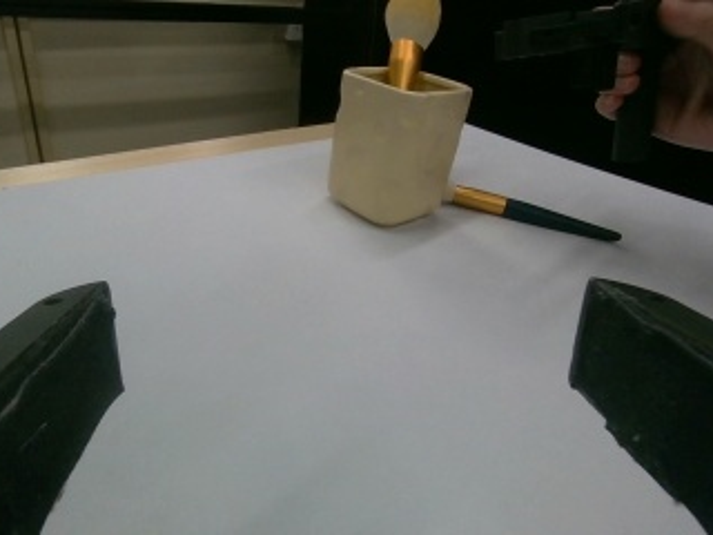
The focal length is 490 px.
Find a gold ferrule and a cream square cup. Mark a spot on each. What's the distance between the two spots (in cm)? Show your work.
Gold ferrule: at (406, 54), depth ≈ 37.0 cm
Cream square cup: at (395, 134), depth ≈ 35.1 cm
Difference across the image ≈ 6.8 cm
Depth difference = 37.0 - 35.1 = 1.9 cm
Straight-line distance = √(difference across the image² + depth difference²) = √(6.8² + 1.9²) = 7.1 cm
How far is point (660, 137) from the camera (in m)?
0.368
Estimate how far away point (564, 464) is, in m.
0.216
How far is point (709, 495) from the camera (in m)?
0.063
